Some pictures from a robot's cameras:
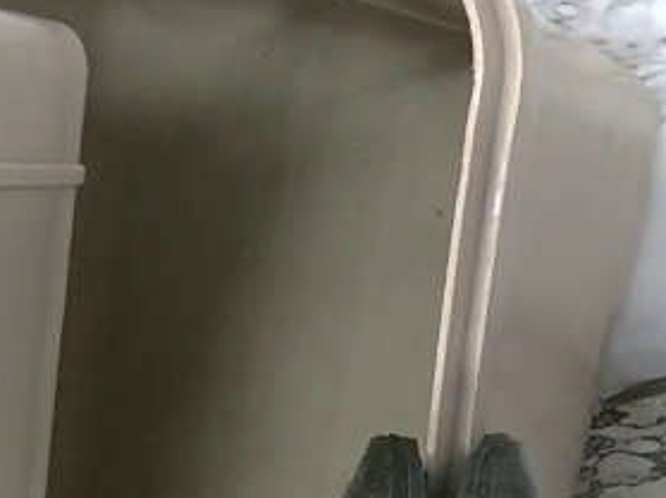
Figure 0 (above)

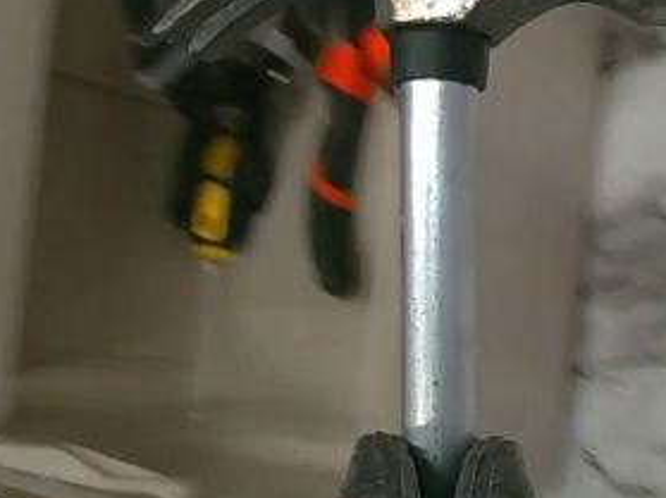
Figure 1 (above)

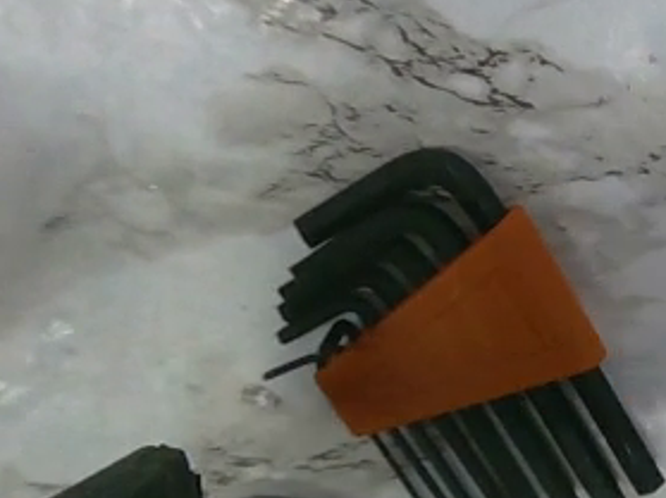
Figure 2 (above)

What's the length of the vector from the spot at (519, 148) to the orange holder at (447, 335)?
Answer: 3.5 centimetres.
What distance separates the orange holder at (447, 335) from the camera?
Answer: 16.5 centimetres.
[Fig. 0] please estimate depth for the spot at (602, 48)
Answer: 22.3 centimetres.
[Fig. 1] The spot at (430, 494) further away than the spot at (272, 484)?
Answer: No.
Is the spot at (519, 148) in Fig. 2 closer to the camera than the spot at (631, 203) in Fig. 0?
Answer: Yes.
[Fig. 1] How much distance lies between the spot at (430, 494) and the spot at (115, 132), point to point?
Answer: 29.4 centimetres.
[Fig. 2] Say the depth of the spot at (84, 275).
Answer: 18.6 centimetres.
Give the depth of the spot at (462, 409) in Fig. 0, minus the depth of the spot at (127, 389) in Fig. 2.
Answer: -6.4 centimetres.
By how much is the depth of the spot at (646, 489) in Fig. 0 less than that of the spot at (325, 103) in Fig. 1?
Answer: 16.8 centimetres.
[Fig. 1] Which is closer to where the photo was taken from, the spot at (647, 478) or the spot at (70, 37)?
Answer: The spot at (647, 478).
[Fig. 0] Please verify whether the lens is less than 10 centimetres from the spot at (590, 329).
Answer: No.
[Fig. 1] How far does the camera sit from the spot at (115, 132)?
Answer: 38.2 centimetres.
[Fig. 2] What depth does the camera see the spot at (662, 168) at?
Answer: 16.0 centimetres.
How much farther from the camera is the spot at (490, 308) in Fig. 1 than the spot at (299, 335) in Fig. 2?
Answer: 6.7 centimetres.
